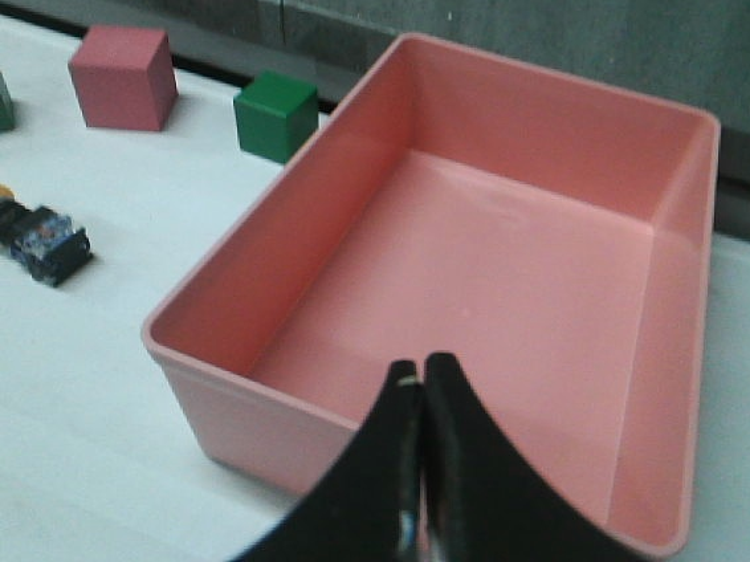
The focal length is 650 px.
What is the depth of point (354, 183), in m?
0.471
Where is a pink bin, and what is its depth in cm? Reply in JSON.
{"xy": [490, 210], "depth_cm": 51.9}
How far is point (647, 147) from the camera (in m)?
0.487
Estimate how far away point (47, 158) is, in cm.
51.4
